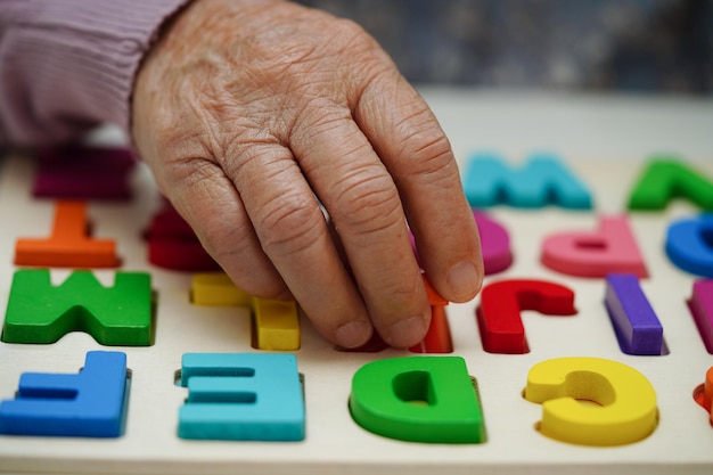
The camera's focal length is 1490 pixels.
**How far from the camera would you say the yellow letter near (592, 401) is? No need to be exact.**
About 39 centimetres

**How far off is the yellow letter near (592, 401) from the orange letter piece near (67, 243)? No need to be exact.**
About 16 centimetres

